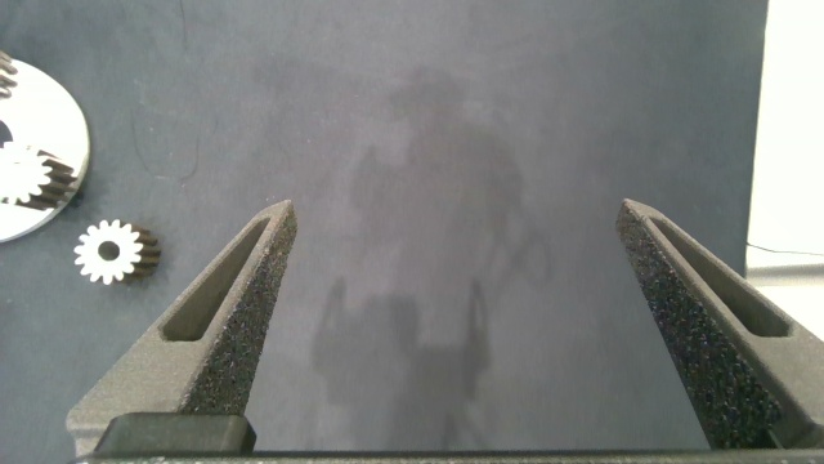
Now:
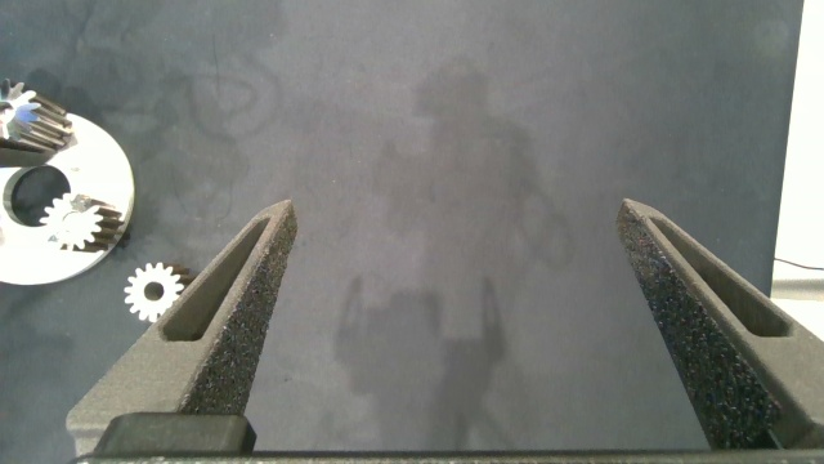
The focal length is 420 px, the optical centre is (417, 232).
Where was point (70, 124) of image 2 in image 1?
[15, 71]
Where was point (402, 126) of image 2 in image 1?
[380, 87]
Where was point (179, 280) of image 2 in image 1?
[138, 239]
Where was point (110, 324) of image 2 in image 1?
[57, 288]
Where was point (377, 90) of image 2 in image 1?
[355, 49]
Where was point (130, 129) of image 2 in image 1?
[85, 79]
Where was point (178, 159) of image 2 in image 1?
[139, 113]
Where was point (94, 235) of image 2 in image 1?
[41, 188]
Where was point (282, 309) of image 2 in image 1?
hidden
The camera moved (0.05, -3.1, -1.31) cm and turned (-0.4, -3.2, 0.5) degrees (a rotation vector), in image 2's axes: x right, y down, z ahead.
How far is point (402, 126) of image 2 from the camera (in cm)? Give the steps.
In image 1: (380, 87)
Lens distortion: small
With the camera's turn undone = (380, 87) rotated by (0.4, 3.2, -0.5) degrees = (402, 84)
Shift in y = 84 - 126 = -42 px
Pixels from centre = 84 - 232 = -148 px
Depth = (focal length * move down - pixels from centre * move ahead) / shift = (420 * (-3.1) - (-148) * (-1.31)) / (-42) = (-1302 - 193.88) / (-42) = -1495.88 / (-42) = 35.6 cm
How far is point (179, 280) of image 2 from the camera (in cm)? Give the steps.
In image 1: (138, 239)
Lens distortion: small
With the camera's turn undone = (138, 239) rotated by (0.4, 3.2, -0.5) degrees = (171, 238)
Shift in y = 238 - 280 = -42 px
Pixels from centre = 238 - 232 = 6 px
Depth = (focal length * move down - pixels from centre * move ahead) / shift = (420 * (-3.1) - 6 * (-1.31)) / (-42) = (-1302 - (-7.86)) / (-42) = -1294.14 / (-42) = 30.8 cm
